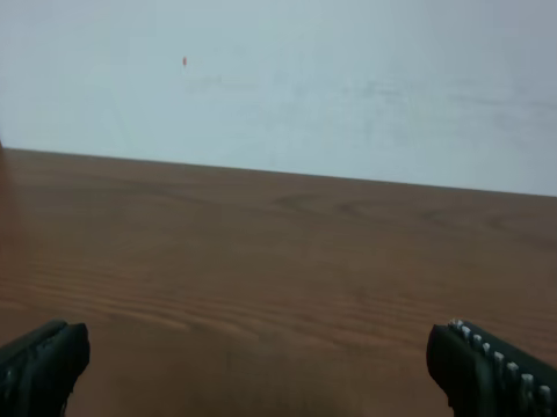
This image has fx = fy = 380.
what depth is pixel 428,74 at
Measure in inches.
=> 21.4
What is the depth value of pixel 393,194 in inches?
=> 23.3
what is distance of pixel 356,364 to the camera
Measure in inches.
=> 12.3
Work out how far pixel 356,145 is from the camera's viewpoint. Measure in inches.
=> 23.6
